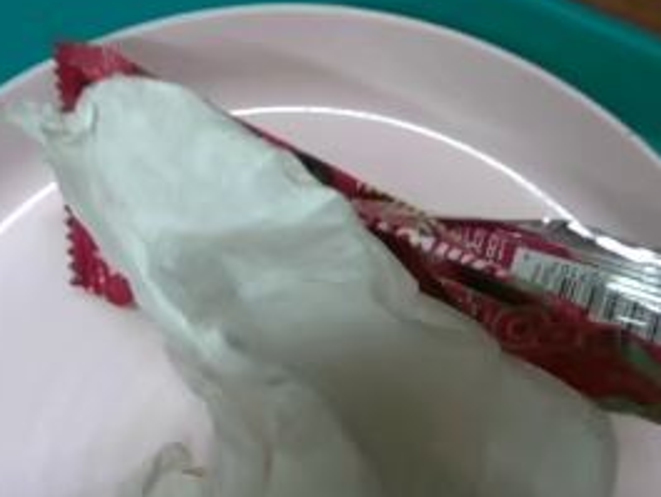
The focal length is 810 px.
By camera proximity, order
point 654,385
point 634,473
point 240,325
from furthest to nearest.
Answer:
1. point 634,473
2. point 240,325
3. point 654,385

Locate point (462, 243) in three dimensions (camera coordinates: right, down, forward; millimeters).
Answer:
(18, -1, 112)

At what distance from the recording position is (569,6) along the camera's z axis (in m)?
0.174

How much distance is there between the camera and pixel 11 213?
166 millimetres

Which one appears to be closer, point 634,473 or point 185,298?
point 185,298

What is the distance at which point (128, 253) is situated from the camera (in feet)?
0.427

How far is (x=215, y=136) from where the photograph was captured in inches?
4.93

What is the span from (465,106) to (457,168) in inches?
0.50

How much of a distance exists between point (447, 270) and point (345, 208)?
0.018 meters

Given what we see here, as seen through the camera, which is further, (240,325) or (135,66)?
(135,66)

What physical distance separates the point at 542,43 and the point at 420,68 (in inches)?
1.26

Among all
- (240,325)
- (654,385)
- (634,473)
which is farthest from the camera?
(634,473)

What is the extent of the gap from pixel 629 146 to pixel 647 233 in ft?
0.056

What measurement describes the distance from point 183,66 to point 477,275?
0.284 feet

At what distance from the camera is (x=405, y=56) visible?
165 millimetres

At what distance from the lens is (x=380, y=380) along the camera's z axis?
12.2 cm

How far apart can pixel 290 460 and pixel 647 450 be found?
0.068 m

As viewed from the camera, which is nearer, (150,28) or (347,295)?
(347,295)

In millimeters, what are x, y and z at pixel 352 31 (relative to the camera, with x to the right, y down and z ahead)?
(5, -44, 165)

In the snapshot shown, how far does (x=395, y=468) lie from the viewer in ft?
0.413

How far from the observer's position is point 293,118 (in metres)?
0.171

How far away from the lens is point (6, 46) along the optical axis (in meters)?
0.191

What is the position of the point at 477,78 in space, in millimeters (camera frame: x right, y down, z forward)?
(30, -34, 164)
